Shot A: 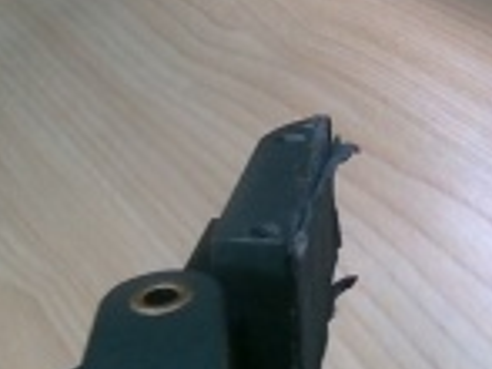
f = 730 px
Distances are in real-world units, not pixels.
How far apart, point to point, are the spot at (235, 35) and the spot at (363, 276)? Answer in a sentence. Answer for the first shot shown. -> Going straight from the spot at (235, 35) to the spot at (363, 276) covers 124 mm.
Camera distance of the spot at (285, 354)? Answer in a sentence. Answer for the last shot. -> The camera is separated from the spot at (285, 354) by 77 mm.
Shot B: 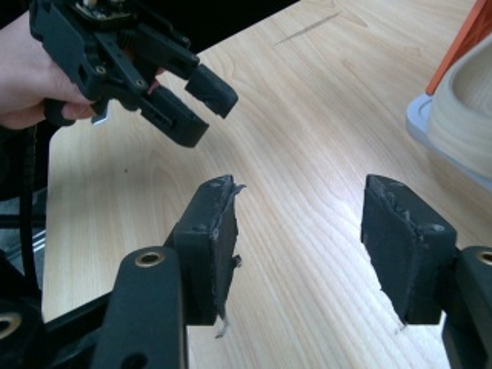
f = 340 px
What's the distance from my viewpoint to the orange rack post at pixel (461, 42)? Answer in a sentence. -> The orange rack post at pixel (461, 42) sits 234 mm from the camera.
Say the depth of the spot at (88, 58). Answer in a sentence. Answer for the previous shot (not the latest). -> From where the picture was taken, the spot at (88, 58) is about 330 mm away.
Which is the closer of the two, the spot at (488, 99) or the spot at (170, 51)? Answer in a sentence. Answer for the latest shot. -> Out of the spot at (488, 99) and the spot at (170, 51), closest to the camera is the spot at (488, 99).
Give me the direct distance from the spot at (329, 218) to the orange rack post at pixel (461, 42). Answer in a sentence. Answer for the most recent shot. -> The straight-line distance between the spot at (329, 218) and the orange rack post at pixel (461, 42) is 164 mm.
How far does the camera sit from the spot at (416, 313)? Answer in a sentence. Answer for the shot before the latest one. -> Measured from the camera, the spot at (416, 313) is 201 mm away.
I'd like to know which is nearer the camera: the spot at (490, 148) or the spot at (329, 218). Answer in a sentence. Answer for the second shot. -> Looking at the spot at (490, 148) and the spot at (329, 218), what sits nearer the lens is the spot at (490, 148).
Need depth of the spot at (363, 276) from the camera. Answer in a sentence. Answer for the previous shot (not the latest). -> The camera sees the spot at (363, 276) at a depth of 215 mm.
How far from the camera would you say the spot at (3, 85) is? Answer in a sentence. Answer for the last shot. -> The spot at (3, 85) appears at a camera distance of 246 mm.
